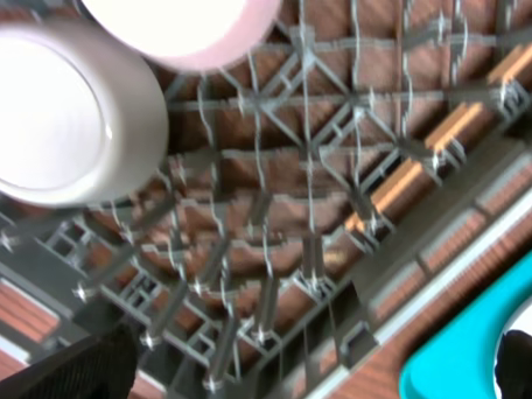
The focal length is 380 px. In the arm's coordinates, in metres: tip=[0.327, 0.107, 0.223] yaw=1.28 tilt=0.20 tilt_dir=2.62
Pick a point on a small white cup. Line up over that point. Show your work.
Small white cup: at (56, 110)
Going straight down, the gripper lands at: (305, 182)
Gap right in the picture ~ -0.132 m
Gap up in the picture ~ 0.057 m
Picture right, in the arm's axes = (cos(yaw), sin(yaw)) = (cos(1.28), sin(1.28)) = (0.287, 0.958)
Picture up, in the arm's axes = (-sin(yaw), cos(yaw)) = (-0.958, 0.287)
Move = gap right * picture right + gap up * picture up = -0.132 * (0.287, 0.958) + 0.057 * (-0.958, 0.287) = (-0.092, -0.110) m
New position = tip + move = (0.327, 0.107) + (-0.092, -0.110) = (0.235, -0.003) m
Distance to move = sqrt((-0.092)**2 + (-0.110)**2) = 0.143 m
Already lined up (within 0.02 m)? 0.143 >= 0.02, so no
